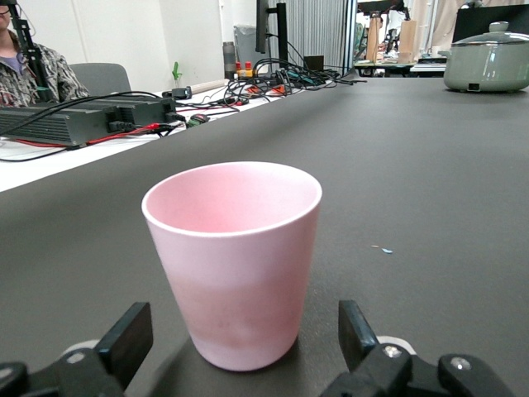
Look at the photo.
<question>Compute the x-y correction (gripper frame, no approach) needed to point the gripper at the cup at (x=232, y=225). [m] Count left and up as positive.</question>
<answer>[0.009, 0.048]</answer>
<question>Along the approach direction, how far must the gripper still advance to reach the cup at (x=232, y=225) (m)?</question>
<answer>0.019</answer>
